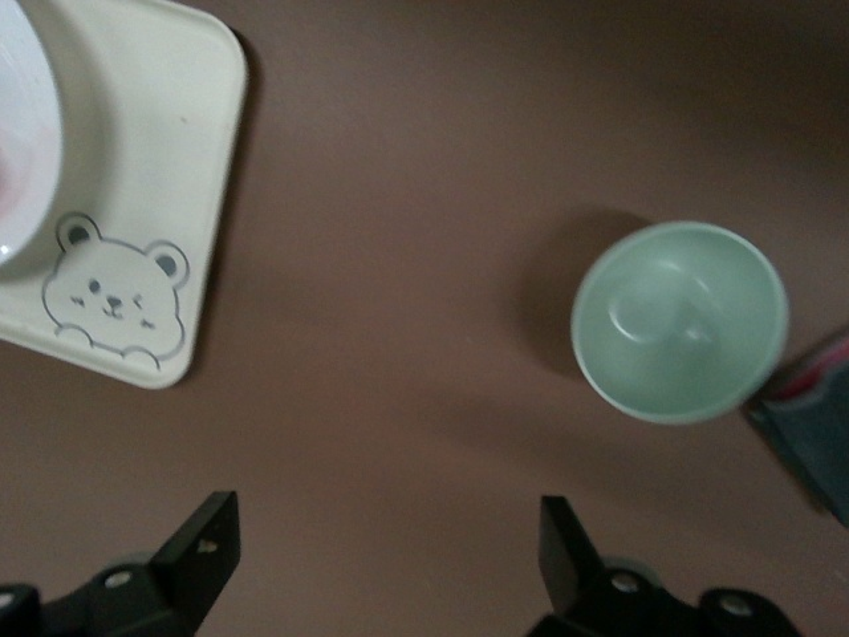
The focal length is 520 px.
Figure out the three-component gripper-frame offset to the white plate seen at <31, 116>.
Left 264 mm / up 179 mm / forward 216 mm
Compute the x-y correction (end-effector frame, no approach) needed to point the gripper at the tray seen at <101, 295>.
Left 235 mm / up 53 mm
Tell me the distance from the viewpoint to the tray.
387 mm
